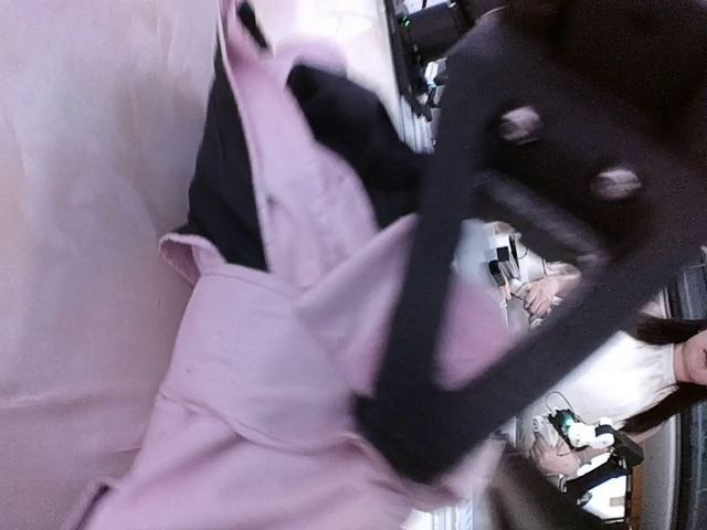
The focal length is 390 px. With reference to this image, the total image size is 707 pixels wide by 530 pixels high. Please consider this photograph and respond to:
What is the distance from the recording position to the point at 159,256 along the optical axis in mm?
94

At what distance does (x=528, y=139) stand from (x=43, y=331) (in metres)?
0.10

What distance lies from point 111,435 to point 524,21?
0.431 feet

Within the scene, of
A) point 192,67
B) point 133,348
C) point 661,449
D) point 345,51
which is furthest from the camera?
point 661,449

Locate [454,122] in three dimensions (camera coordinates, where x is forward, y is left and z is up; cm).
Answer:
(6.7, -1.8, 2.6)

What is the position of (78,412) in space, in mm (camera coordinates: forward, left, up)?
(65, 59, -32)

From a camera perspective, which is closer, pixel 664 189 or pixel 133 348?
pixel 664 189

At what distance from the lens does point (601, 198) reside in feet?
0.20

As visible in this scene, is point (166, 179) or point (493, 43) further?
point (166, 179)

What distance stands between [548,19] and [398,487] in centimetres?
9.7

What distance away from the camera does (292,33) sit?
183 millimetres

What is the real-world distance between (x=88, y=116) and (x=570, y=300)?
0.373 ft

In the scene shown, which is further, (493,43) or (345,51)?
(345,51)

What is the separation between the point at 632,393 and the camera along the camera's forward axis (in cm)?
72.5

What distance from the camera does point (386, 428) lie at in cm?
6.2

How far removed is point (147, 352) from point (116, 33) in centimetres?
9.0

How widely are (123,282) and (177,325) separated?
2.0 centimetres

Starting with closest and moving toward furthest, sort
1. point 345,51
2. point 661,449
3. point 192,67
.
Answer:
point 192,67 → point 345,51 → point 661,449

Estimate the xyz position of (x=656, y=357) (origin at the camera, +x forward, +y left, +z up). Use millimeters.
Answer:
(700, -701, -212)

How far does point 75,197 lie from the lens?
7.3 centimetres

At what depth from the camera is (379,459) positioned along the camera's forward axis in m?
0.06

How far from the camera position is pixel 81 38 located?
0.07 metres

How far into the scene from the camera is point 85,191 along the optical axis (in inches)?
2.98
